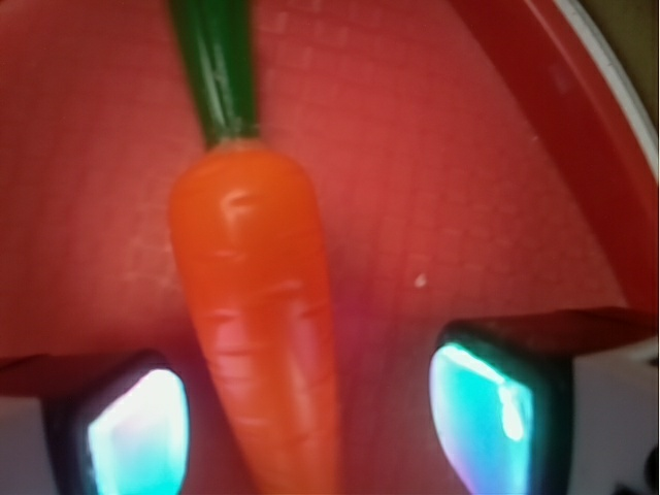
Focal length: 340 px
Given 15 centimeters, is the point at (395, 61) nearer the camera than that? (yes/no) yes
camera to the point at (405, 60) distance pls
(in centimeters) 8.8 centimeters
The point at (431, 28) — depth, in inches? 3.5 inches
